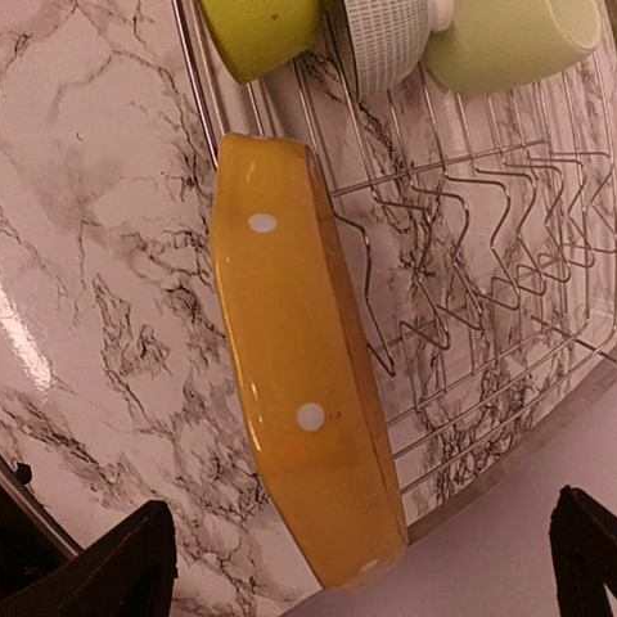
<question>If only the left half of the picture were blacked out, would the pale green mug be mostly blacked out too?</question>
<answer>no</answer>
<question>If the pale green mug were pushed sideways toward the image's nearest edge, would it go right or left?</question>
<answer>right</answer>
